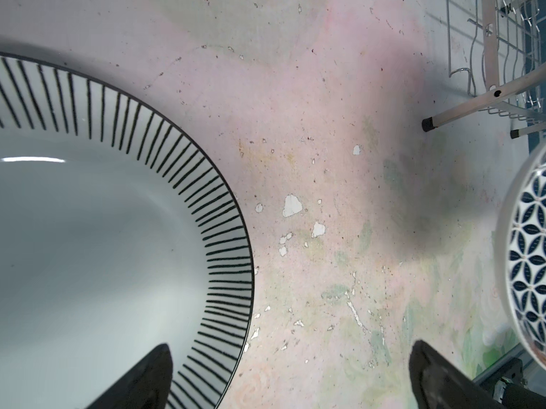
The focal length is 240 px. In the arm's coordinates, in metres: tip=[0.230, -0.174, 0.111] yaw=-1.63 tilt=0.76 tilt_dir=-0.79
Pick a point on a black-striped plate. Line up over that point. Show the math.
Black-striped plate: pixel (102, 254)
Where the gripper would land: (234, 301)
Gap right in the picture ~ -0.069 m
Gap up in the picture ~ 0.029 m
Picture right, in the arm's axes = (cos(yaw), sin(yaw)) = (cos(-1.63), sin(-1.63)) = (-0.059, -0.998)
Picture up, in the arm's axes = (-sin(yaw), cos(yaw)) = (0.998, -0.059)
Move = gap right * picture right + gap up * picture up = -0.069 * (-0.059, -0.998) + 0.029 * (0.998, -0.059) = (0.033, 0.067) m
New position = tip + move = (0.230, -0.174) + (0.033, 0.067) = (0.263, -0.107) m
Distance to move = sqrt(0.033**2 + 0.067**2) = 0.075 m
Lined up before the move (within 0.02 m)? 0.075 >= 0.02, so no
